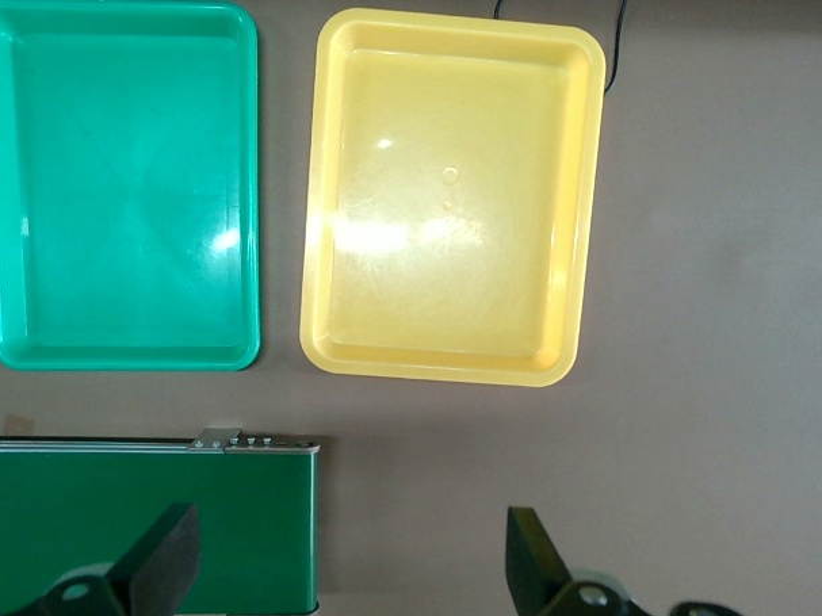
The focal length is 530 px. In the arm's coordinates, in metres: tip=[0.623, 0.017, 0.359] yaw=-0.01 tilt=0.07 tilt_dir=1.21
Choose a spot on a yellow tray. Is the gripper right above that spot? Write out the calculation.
Yellow tray: at (457, 125)
Spot straight below the gripper: (369, 371)
Offset right in the image: about 0.088 m
Offset up in the image: about 0.237 m
Image right, in the arm's axes = (cos(yaw), sin(yaw)) = (cos(-0.01), sin(-0.01)) = (1.000, -0.010)
Image up, in the arm's axes = (-sin(yaw), cos(yaw)) = (0.010, 1.000)
Move = offset right * image right + offset up * image up = 0.088 * (1.000, -0.010) + 0.237 * (0.010, 1.000) = (0.090, 0.236) m
New position = tip + move = (0.623, 0.017) + (0.090, 0.236) = (0.713, 0.253) m
Distance to move = sqrt(0.090^2 + 0.236^2) = 0.253 m
Lined up (within 0.02 m)? 0.253 >= 0.02, so no
